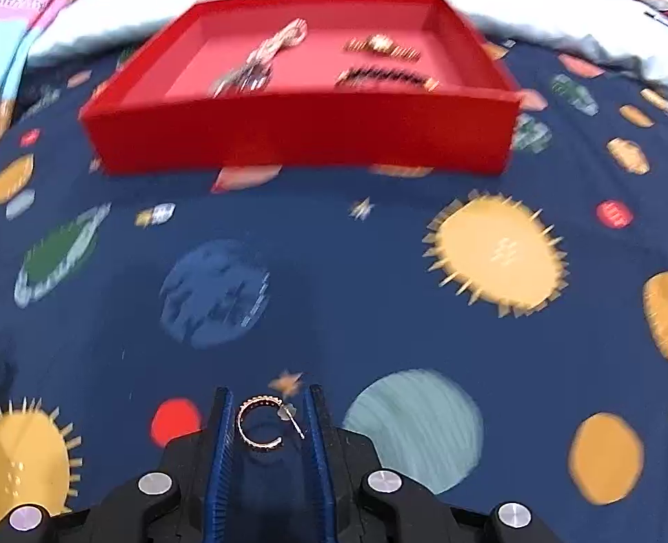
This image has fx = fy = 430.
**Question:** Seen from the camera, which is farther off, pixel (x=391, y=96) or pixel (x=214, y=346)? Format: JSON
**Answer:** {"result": "pixel (x=391, y=96)"}

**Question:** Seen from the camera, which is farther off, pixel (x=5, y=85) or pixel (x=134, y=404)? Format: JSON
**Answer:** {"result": "pixel (x=5, y=85)"}

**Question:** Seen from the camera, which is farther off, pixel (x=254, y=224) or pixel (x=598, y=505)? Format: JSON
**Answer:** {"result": "pixel (x=254, y=224)"}

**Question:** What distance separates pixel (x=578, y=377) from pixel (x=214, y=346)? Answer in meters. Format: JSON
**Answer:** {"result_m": 0.149}

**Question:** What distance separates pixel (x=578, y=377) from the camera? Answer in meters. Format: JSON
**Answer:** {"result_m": 0.150}

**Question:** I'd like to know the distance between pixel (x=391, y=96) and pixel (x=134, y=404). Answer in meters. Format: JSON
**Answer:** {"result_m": 0.178}

